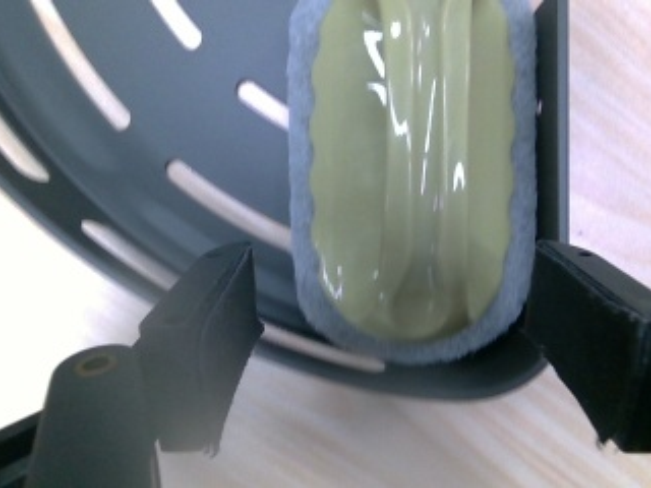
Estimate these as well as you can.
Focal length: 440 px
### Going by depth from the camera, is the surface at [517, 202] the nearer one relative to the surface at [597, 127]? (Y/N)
Y

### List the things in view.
Black gripper fingers, a green object with a fuzzy grey border, a dark grey slotted container, a light wood-grain surface

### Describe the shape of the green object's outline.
It is an elongated shape with rounded ends and wavy edges along its sides.

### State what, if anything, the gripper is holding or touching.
The gripper's fingers are open on either side of a green and grey object, and it doesn't appear to be gripping anything.

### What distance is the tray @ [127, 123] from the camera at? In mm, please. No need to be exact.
171 mm

